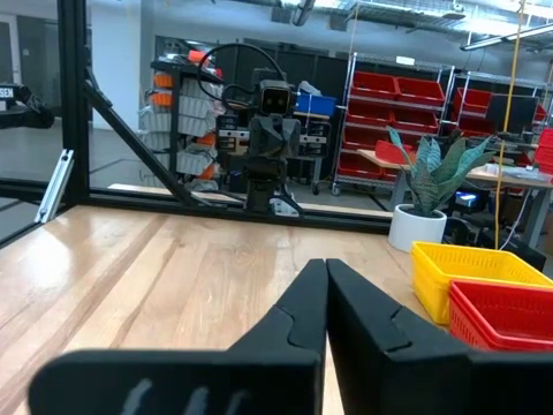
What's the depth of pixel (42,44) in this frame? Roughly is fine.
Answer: 418 centimetres
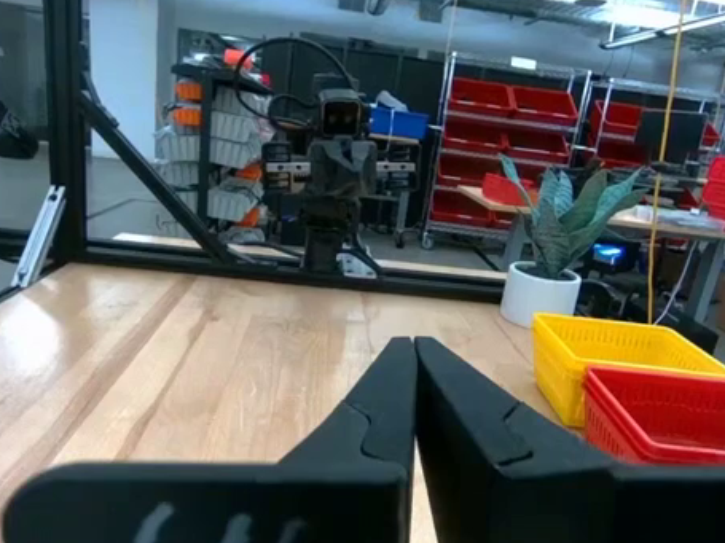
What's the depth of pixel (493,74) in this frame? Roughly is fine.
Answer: 444 centimetres
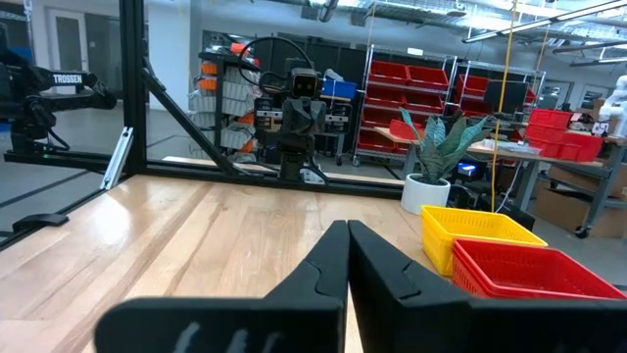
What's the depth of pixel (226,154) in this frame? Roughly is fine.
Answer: 294 centimetres
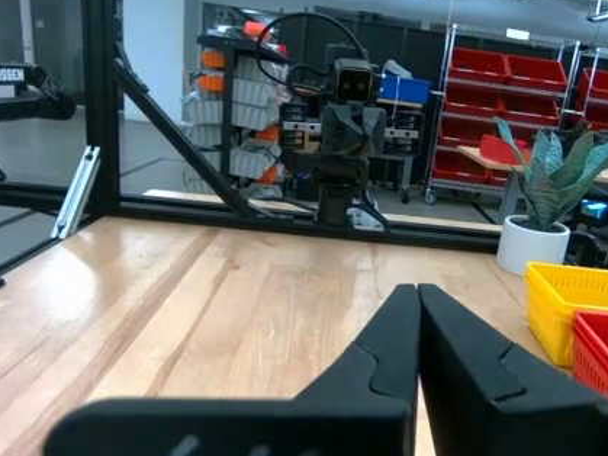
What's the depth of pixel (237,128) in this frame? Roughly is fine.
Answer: 280 centimetres
